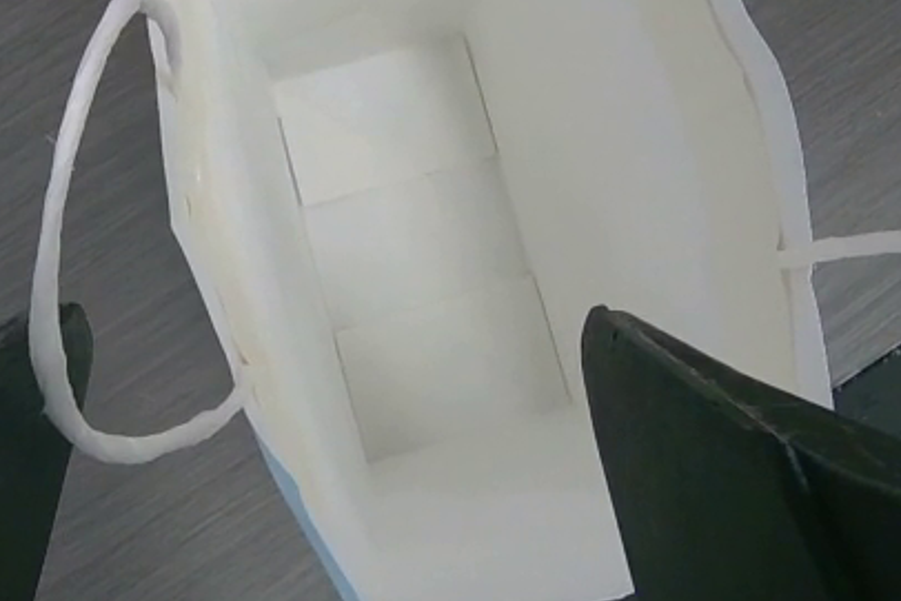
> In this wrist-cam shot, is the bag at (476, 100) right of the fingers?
Yes
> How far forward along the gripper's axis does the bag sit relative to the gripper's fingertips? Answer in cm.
Around 26.6 cm
